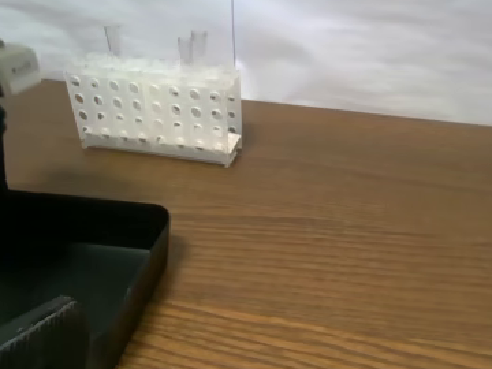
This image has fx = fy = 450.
By how much should the gripper move forward to bring its tips level with the rack located at x=157, y=105? A rough figure will do.
0.38 m

Sideways adjustment for the rack located at x=157, y=105? A rough figure will do.
Left: 0.16 m

